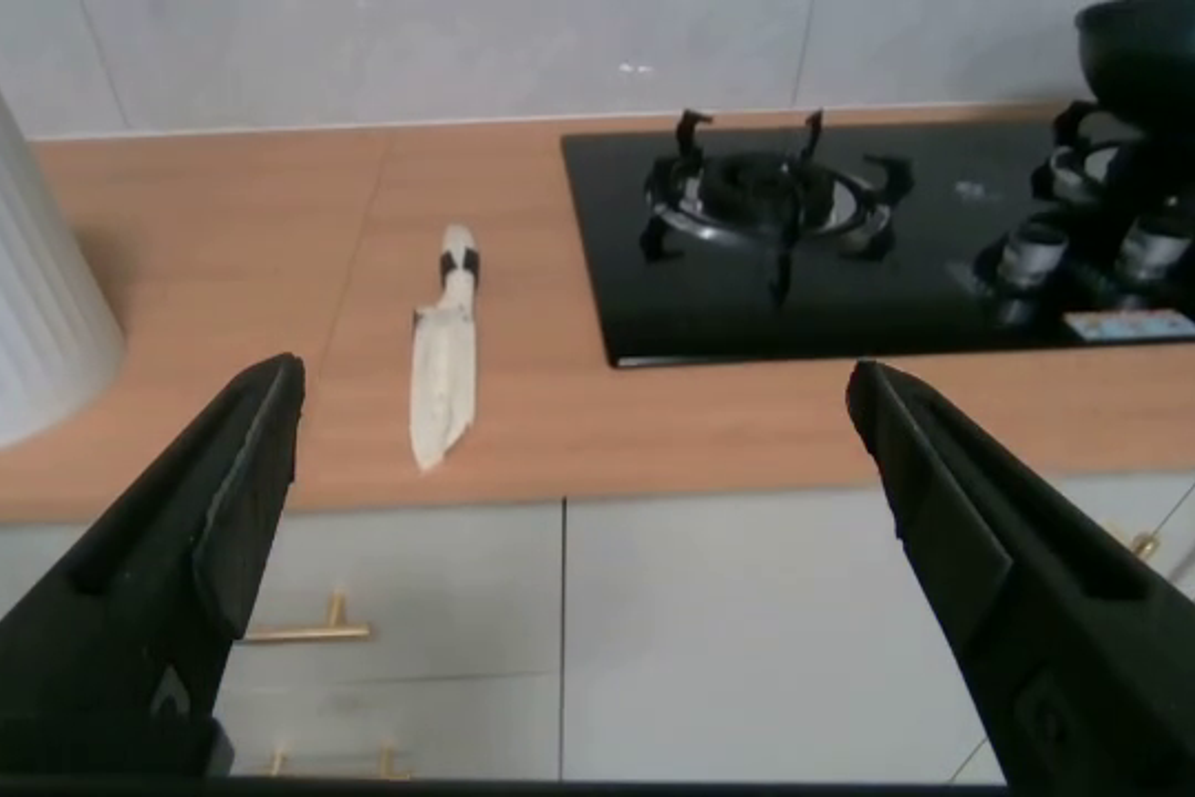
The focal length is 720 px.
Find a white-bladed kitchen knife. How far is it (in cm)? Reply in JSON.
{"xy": [445, 324], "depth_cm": 49.4}
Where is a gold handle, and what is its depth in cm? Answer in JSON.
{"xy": [337, 632], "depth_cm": 49.0}
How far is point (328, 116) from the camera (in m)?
0.844
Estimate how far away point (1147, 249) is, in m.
0.544
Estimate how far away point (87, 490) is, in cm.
40.6
